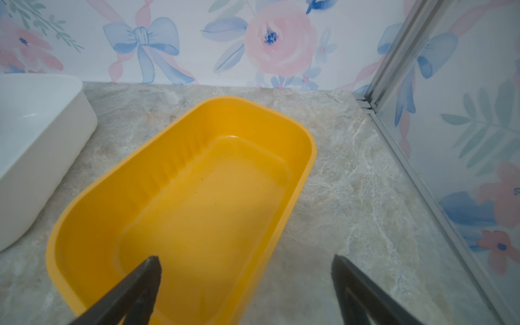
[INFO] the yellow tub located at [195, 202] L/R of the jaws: left
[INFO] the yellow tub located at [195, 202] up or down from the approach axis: down
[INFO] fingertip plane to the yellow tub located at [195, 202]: 12.0 centimeters
